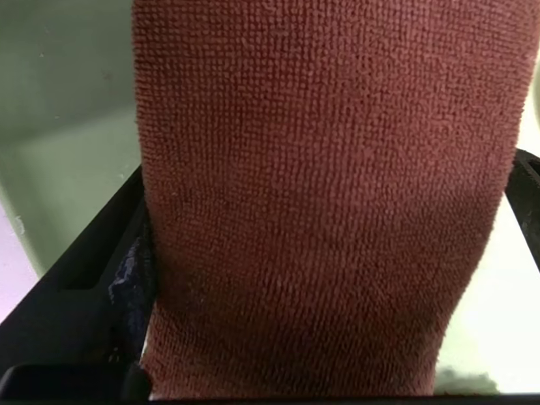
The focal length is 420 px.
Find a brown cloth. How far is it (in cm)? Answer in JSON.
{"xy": [330, 130], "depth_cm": 7.2}
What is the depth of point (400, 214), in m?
0.078
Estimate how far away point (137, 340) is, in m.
0.083
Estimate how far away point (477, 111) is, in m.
0.078
